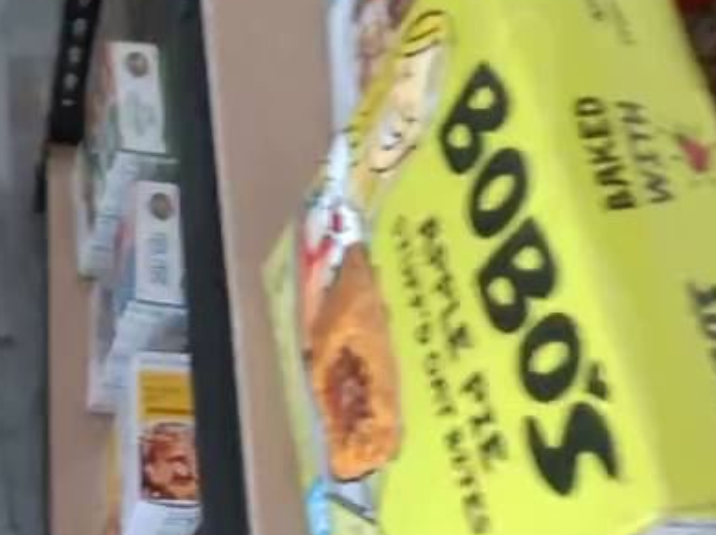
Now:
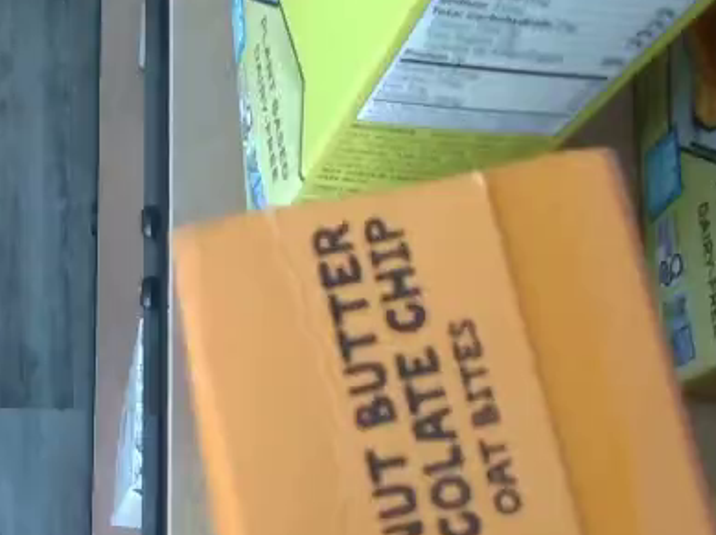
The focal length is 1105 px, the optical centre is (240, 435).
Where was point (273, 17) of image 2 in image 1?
[367, 528]
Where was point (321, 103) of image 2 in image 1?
out of view
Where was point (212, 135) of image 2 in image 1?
out of view
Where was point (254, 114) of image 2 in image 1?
out of view
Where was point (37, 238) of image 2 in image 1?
out of view
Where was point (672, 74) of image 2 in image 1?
hidden
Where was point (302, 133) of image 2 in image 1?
out of view
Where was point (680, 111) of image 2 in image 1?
out of view
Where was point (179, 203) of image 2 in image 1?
out of view
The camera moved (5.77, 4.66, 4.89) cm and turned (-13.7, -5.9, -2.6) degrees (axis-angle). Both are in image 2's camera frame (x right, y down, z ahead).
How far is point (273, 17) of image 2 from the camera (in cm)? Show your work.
In image 1: (367, 528)
Lens distortion: small
Corrected for the turn = (367, 528) rotated by (13.7, 5.9, 2.6) degrees = (488, 270)
Parallax in y = 270 - 17 = 253 px
Pixels from centre = 270 - 435 = -165 px
Depth = (focal length · move down - pixels from centre · move ahead) / parallax = (1105 · 4.66 - (-165) · 4.89) / 253 = (5149.3 - (-806.85)) / 253 = 5956.15 / 253 = 23.5 cm
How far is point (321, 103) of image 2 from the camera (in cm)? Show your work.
In image 1: out of view, so can't triangulate
Depth ≈ 21.4 cm
